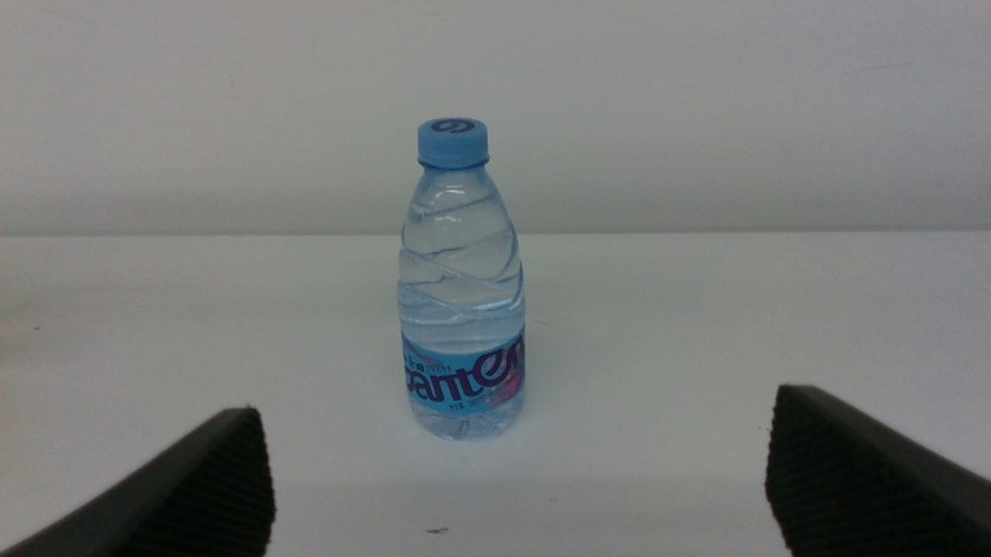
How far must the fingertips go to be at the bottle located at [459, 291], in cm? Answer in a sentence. The gap from the gripper tips to the bottle located at [459, 291] is around 19.9 centimetres.
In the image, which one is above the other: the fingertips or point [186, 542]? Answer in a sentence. In the image, the fingertips are above point [186, 542].
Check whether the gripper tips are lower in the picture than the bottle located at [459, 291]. Yes.
